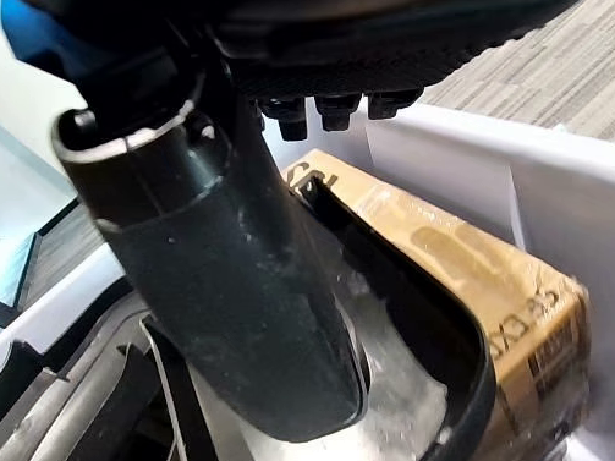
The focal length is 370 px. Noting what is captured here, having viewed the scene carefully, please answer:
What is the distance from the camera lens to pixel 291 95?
0.068 meters

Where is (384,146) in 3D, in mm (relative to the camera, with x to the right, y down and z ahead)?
(61, -68, 297)

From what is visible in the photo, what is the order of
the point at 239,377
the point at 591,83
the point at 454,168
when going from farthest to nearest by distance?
the point at 591,83 → the point at 454,168 → the point at 239,377

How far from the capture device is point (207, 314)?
0.215 ft

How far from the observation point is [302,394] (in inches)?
3.21

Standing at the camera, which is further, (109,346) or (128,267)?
(109,346)

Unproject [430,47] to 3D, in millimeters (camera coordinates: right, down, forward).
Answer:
(20, -30, 61)

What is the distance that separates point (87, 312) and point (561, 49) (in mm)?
1177

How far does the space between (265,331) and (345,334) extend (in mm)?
26

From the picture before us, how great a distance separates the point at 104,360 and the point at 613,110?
979 millimetres

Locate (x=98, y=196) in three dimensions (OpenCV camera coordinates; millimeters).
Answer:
(-32, -5, 55)

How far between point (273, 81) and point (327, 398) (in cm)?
6.9

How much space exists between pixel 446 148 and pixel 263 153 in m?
0.202

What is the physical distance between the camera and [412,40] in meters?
0.059

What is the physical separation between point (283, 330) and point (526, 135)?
0.587 feet

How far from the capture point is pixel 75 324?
0.297 metres

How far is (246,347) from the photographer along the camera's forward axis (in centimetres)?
7.0

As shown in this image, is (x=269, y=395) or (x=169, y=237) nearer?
(x=169, y=237)

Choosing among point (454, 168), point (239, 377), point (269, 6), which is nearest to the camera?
point (269, 6)

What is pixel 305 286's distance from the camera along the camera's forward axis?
7.3 centimetres

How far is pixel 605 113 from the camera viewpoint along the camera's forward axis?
30.45 inches

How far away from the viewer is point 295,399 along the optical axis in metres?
0.081

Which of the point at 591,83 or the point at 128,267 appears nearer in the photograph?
the point at 128,267
